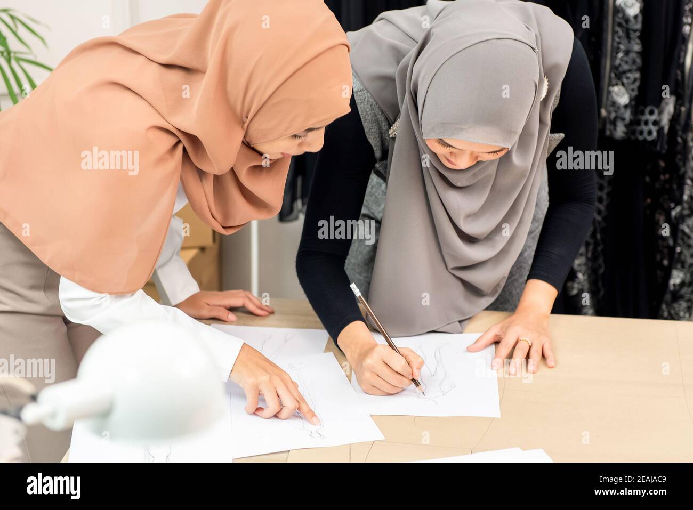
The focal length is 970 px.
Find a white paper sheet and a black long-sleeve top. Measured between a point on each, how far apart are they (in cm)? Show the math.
White paper sheet: at (154, 452), depth: about 127.5 cm
Black long-sleeve top: at (356, 172), depth: about 167.7 cm
Difference across the image: about 48.4 cm
Depth difference = 167.7 - 127.5 = 40.2 cm
Total distance = sqrt(difference across the image^2 + depth difference^2) = sqrt(48.4^2 + 40.2^2) = 62.9 cm
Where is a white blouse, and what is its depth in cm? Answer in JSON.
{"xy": [148, 307], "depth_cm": 139.3}
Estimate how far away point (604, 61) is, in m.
2.23
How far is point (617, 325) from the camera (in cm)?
168.8
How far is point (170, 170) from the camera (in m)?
1.37
